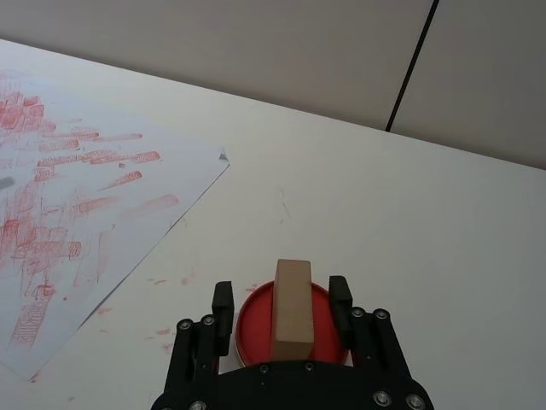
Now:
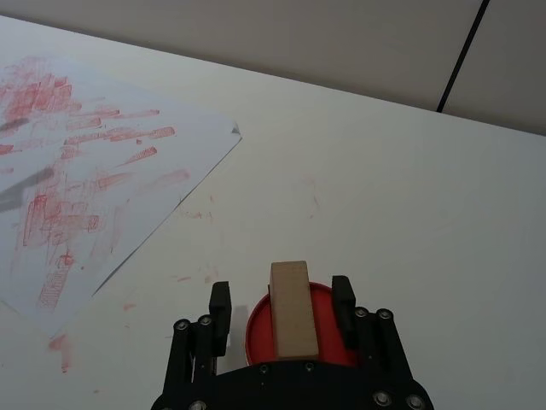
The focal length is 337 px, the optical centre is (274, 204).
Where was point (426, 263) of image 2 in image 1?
[386, 261]
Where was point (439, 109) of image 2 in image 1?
[388, 129]
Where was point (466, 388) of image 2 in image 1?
[428, 367]
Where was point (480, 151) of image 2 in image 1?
[424, 164]
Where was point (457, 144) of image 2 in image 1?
[404, 158]
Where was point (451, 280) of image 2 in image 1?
[409, 275]
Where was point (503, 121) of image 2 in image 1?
[440, 140]
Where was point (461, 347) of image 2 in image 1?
[422, 332]
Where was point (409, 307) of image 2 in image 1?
[375, 300]
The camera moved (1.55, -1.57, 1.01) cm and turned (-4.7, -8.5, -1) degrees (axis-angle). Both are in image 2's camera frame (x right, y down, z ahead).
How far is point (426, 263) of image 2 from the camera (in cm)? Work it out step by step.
In image 1: (386, 261)
Lens distortion: small
Corrected for the turn = (386, 261) rotated by (4.7, 8.5, 1) degrees = (442, 238)
Shift in y = 238 - 263 = -25 px
Pixels from centre = 238 - 204 = 34 px
Depth = (focal length * move down - pixels from centre * move ahead) / shift = (337 * (-1.57) - 34 * 1.01) / (-25) = (-529.09 - 34.34) / (-25) = -563.43 / (-25) = 22.5 cm
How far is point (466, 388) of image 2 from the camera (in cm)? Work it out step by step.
In image 1: (428, 367)
Lens distortion: small
Corrected for the turn = (428, 367) rotated by (4.7, 8.5, 1) degrees = (483, 349)
Shift in y = 349 - 388 = -39 px
Pixels from centre = 349 - 204 = 145 px
Depth = (focal length * move down - pixels from centre * move ahead) / shift = (337 * (-1.57) - 145 * 1.01) / (-39) = (-529.09 - 146.45) / (-39) = -675.54 / (-39) = 17.3 cm
